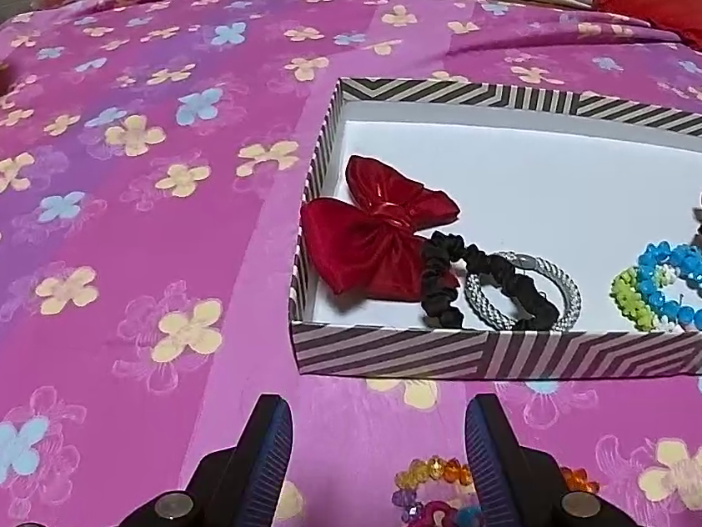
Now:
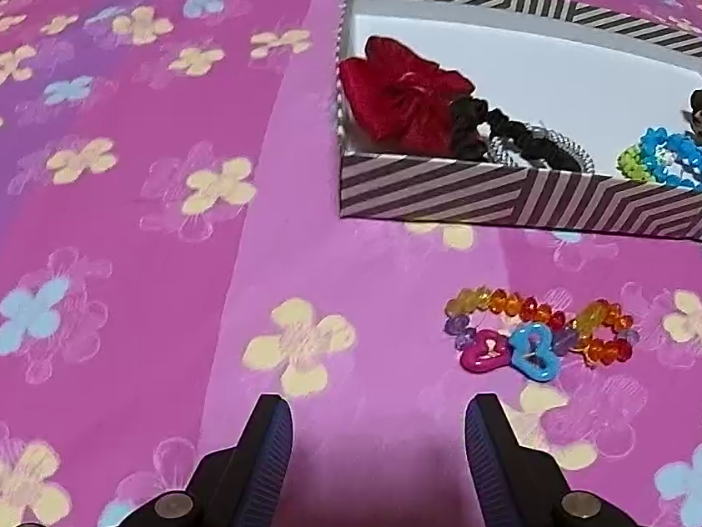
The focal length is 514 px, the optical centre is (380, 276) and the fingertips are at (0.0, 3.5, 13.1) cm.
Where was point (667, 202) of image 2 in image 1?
[653, 348]
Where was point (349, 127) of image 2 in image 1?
[305, 286]
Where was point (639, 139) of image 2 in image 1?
[636, 260]
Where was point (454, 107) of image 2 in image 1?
[427, 246]
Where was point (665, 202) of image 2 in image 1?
[651, 348]
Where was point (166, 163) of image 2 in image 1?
[142, 301]
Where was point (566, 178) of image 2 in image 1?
[532, 339]
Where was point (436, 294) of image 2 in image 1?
[388, 462]
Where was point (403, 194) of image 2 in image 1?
[360, 357]
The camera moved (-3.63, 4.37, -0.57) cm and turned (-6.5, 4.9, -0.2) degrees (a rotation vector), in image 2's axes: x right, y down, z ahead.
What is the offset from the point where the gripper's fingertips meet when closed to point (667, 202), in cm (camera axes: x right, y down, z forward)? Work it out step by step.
In image 1: (653, 348)
Lens distortion: too large to triangulate
Depth ≈ 21.6 cm
Right of the camera ≈ 13.7 cm
Down from the camera ≈ -3.5 cm
Offset = (right, down, depth) - fingertips = (13.7, -3.5, 21.6) - (0.0, 3.5, 13.1) = (13.7, -7.0, 8.5) cm
Would closing now pinch that exact spot? no
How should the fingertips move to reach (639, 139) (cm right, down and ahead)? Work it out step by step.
In image 1: (636, 260)
Lens distortion: too large to triangulate
Depth ≈ 27.6 cm
Right of the camera ≈ 15.8 cm
Down from the camera ≈ -8.3 cm
Offset = (right, down, depth) - fingertips = (15.8, -8.3, 27.6) - (0.0, 3.5, 13.1) = (15.8, -11.8, 14.5) cm
Would closing now pinch that exact spot? no
